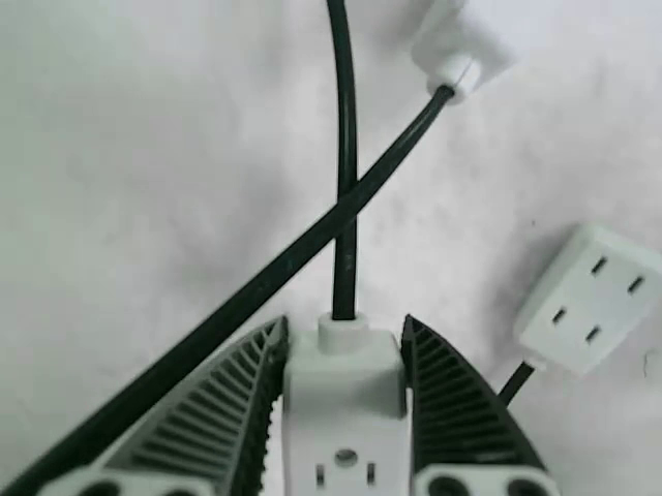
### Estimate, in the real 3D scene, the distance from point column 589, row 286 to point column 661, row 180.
4.3 centimeters

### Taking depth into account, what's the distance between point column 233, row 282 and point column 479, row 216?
9.3 centimeters

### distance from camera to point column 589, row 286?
16.6 centimeters

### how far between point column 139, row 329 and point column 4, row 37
10.9 centimeters

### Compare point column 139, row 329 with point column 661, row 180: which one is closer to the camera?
Point column 661, row 180

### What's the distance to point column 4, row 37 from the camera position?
14.1 centimeters

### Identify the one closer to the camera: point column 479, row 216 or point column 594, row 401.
Point column 479, row 216

